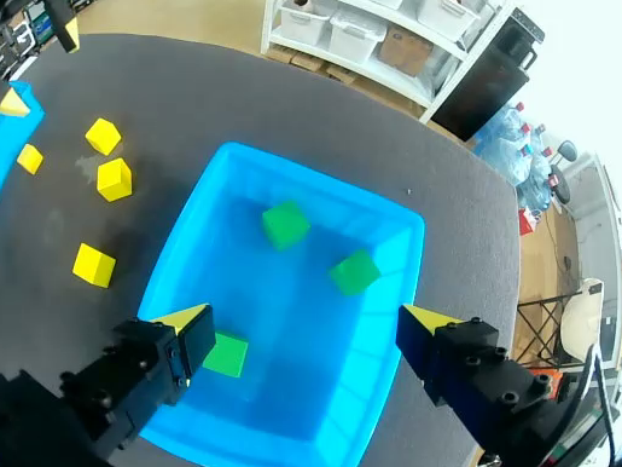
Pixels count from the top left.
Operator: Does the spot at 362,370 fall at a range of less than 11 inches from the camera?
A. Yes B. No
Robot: A
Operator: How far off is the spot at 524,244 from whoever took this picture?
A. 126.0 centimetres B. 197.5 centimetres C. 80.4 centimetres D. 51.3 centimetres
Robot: A
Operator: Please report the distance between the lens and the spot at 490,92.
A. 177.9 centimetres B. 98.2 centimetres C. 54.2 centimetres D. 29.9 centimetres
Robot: B
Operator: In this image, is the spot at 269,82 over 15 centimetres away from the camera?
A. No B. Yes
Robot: B
